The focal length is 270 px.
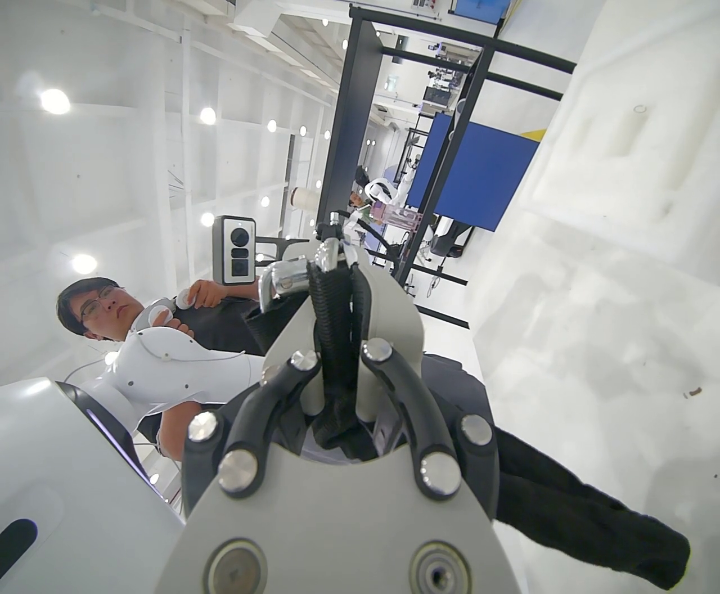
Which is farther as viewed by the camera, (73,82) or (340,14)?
(340,14)

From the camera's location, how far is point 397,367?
0.080 meters

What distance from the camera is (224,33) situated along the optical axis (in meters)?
3.987

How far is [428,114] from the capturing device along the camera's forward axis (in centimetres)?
469.4

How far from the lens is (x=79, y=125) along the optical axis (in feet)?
9.838

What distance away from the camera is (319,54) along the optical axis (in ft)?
17.753

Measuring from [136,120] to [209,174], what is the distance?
119.3 cm

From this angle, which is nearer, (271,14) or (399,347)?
(399,347)

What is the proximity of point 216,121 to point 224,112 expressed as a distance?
1.025 ft

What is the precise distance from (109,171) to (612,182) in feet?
16.120

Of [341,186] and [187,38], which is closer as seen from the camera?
[341,186]

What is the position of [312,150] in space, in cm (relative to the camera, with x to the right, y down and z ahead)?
(-90.3, -326.2, 650.8)

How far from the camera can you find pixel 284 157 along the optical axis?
20.059ft

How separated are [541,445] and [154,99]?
17.526 feet

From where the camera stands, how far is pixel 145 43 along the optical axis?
337.7cm

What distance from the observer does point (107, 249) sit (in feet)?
11.910

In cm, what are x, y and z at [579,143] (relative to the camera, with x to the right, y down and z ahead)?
(27.8, -17.0, 30.1)
